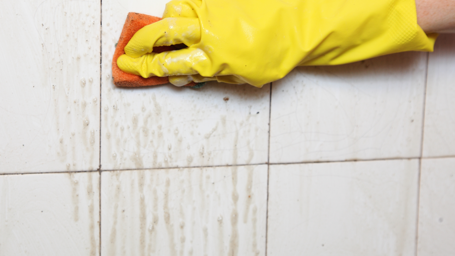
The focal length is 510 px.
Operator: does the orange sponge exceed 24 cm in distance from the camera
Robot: yes
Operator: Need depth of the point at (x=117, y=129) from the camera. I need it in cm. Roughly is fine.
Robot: 47 cm
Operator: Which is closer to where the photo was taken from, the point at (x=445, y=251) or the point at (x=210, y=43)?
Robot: the point at (x=210, y=43)
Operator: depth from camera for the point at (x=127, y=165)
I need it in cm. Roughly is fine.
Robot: 47 cm
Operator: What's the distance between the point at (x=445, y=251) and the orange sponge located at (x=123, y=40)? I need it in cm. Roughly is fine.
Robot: 39 cm
